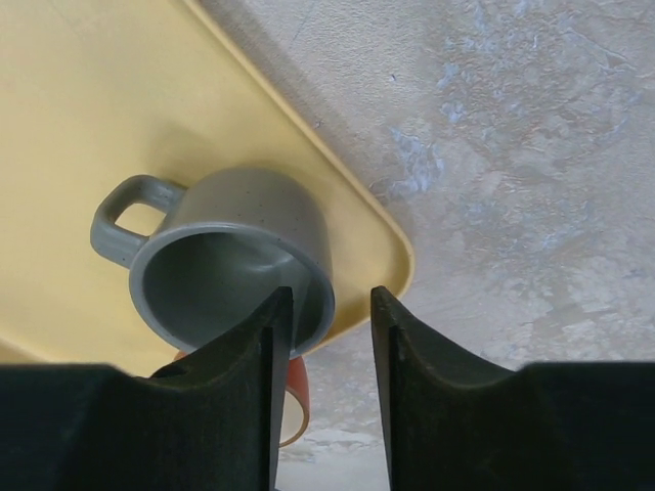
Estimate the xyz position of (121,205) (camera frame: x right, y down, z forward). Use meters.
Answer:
(-0.072, -0.015, 0.134)

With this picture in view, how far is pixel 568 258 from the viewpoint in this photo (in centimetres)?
19.5

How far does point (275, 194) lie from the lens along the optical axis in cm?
13.3

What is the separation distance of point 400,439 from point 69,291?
0.614ft

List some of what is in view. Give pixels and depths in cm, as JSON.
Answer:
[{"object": "yellow tray", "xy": [102, 102], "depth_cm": 14.3}, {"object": "small grey cup", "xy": [231, 261], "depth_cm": 17.6}]

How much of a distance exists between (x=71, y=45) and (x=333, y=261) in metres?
0.127

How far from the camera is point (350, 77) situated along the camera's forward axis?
0.142 meters

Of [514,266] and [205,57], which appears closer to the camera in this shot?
[205,57]

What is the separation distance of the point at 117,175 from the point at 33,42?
50 millimetres

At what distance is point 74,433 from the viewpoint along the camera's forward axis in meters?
0.032

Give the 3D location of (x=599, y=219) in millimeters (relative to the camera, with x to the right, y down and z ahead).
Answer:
(121, -14, 181)

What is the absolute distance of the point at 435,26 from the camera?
0.434ft

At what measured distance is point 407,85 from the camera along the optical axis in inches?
5.67

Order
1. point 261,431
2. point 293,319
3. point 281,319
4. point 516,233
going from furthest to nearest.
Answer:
point 516,233 > point 293,319 > point 281,319 > point 261,431

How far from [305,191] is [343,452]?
0.241 m

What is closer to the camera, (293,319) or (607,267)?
(293,319)

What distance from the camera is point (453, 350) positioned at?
0.285 feet

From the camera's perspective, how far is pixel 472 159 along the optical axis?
162mm
